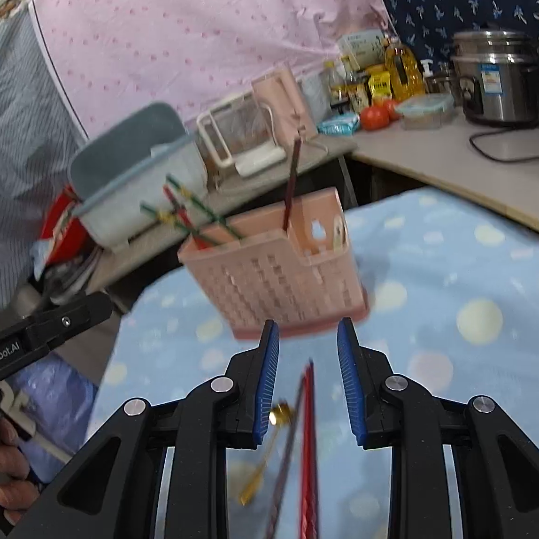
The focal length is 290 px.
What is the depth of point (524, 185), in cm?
37.4
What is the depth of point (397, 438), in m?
0.060
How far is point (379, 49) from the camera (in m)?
0.965
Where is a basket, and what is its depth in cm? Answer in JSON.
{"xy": [299, 279], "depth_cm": 30.3}
